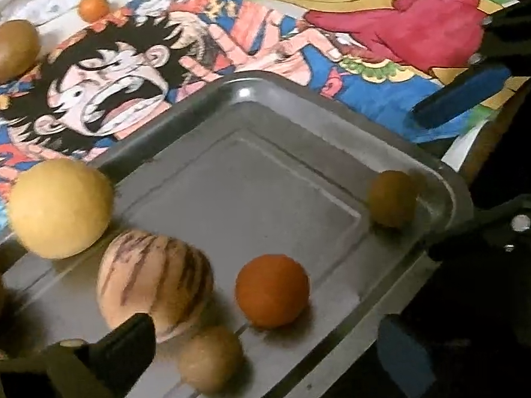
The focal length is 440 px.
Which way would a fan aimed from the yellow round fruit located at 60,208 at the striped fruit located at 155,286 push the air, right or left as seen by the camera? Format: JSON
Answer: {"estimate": "right"}
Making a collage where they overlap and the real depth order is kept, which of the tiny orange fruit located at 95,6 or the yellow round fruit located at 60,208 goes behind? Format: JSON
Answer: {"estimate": "the tiny orange fruit"}
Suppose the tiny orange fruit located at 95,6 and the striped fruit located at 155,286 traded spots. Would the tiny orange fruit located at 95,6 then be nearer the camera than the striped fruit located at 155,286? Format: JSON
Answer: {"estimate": "yes"}
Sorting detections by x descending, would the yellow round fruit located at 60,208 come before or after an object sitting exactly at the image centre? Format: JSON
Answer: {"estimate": "after"}
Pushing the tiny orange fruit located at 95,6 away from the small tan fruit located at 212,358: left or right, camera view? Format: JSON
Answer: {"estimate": "left"}
